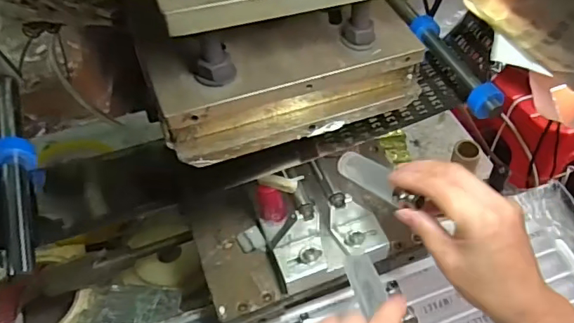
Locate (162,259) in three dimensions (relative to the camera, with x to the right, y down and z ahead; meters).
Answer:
(-0.127, 0.104, 0.556)

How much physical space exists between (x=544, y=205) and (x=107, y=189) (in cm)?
44.2

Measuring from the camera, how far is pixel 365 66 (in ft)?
1.05

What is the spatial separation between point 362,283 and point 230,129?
0.441ft

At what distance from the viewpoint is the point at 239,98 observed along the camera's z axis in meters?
0.30

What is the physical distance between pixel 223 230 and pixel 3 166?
0.16m

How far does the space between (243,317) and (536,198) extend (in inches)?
12.98

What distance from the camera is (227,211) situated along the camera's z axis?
0.46 meters

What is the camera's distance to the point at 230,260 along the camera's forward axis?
433mm

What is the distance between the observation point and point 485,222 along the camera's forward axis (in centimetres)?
28.0

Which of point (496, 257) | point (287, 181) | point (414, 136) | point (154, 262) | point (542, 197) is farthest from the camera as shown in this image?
point (414, 136)

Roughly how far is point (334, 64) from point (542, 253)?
30.1 centimetres

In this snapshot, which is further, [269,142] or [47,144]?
[47,144]

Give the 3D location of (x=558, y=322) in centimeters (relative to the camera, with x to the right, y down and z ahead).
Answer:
(16.7, 10.0, 27.8)

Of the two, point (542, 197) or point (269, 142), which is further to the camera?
point (542, 197)

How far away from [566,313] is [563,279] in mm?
177

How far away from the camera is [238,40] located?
0.34 meters

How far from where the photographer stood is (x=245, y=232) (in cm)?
44.1

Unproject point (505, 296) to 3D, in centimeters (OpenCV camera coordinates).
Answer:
(13.4, 8.3, 28.5)

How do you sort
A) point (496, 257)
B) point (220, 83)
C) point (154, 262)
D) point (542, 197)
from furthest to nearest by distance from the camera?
point (154, 262) > point (542, 197) > point (220, 83) > point (496, 257)

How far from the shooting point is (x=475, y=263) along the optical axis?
0.29m

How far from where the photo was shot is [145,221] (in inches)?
23.24

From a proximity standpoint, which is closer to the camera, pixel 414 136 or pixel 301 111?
pixel 301 111
